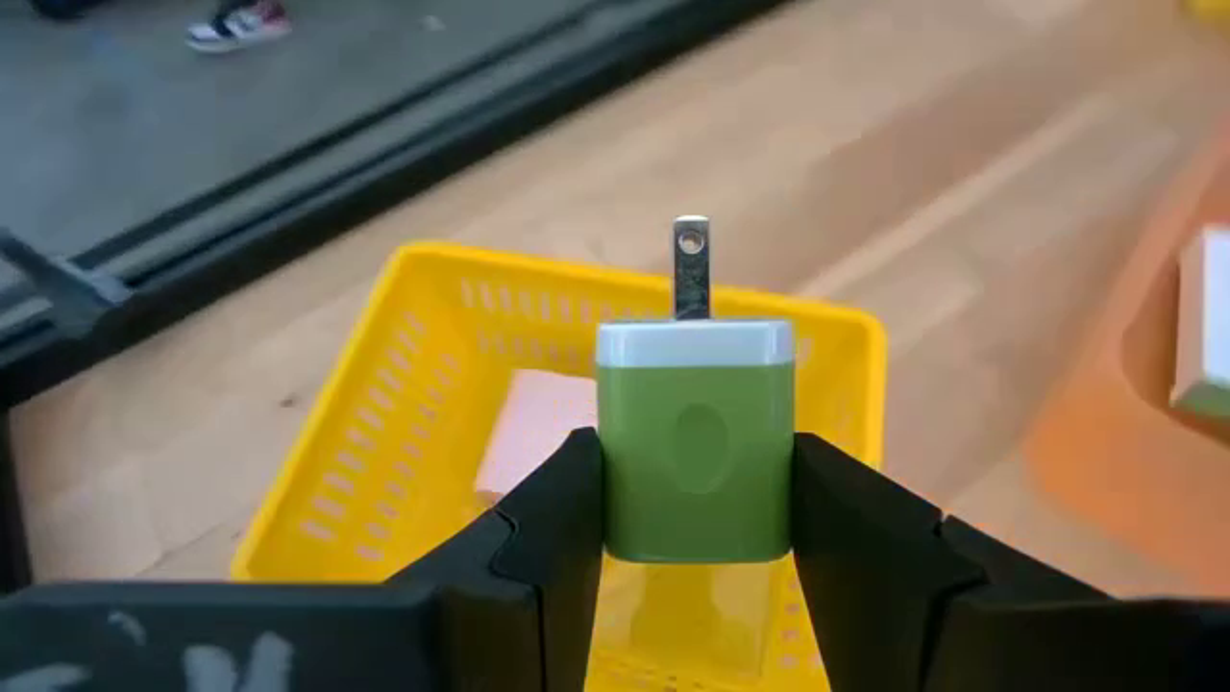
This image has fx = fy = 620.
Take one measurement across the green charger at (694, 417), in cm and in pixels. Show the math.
Physical size ≈ 6.1 cm
Edges: (694, 218), (694, 562)
Size in pixels = 562 − 218 = 344 px
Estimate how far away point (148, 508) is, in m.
0.218
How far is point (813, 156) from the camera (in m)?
0.293
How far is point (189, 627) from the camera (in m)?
0.036
